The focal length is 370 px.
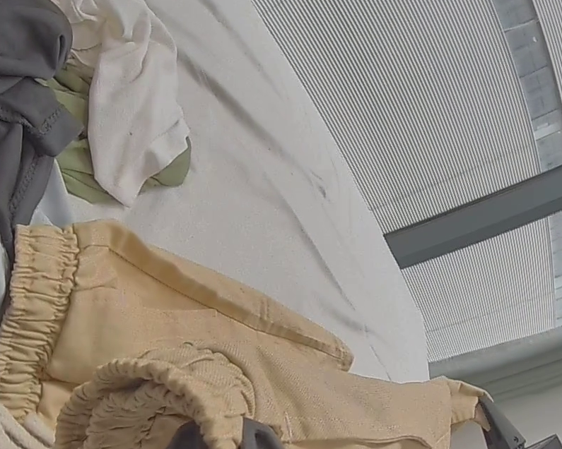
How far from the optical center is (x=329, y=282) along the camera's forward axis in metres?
0.58

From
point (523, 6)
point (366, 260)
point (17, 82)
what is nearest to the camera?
point (17, 82)

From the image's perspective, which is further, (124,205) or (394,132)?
(394,132)

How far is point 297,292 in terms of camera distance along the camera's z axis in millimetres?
466

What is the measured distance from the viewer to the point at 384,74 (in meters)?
1.21

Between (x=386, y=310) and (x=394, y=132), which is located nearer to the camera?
(x=386, y=310)

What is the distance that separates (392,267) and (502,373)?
3.271 ft

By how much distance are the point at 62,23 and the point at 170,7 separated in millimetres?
315

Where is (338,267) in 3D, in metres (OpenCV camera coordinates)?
(0.102, 0.076, 0.650)

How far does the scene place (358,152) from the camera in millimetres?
1366

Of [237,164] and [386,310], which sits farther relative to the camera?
[386,310]

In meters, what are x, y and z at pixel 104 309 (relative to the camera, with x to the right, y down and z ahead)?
(-0.077, 0.038, 0.146)

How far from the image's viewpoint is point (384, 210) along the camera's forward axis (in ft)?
4.95

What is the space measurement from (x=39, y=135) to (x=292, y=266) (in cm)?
36.3

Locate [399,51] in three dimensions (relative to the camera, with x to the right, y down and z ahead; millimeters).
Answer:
(412, -578, 1163)

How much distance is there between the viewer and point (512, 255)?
1.47m

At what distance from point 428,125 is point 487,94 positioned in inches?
9.61

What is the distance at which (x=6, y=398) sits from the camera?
0.356 feet

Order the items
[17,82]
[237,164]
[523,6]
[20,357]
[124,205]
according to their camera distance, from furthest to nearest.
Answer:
[523,6] → [237,164] → [124,205] → [17,82] → [20,357]

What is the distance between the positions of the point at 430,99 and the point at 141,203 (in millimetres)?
1238

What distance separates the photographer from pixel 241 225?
402mm

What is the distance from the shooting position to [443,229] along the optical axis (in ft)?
4.75

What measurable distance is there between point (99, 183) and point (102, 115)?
0.153 ft
